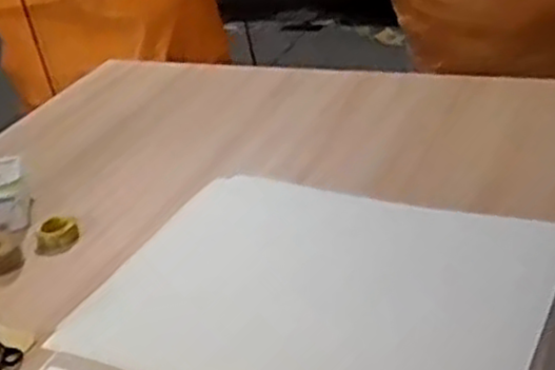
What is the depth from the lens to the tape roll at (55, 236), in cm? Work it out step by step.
Opposite edges: (35, 236), (80, 235)
Real size across the line of sight ~ 7.2 cm
Apparent size = sqrt((80 - 35)**2 + (236 - 235)**2) = 45 px
Focal length ~ 790 px
Depth = focal length * real size / apparent size = 790 * 7.2 / 45 = 126.4 cm
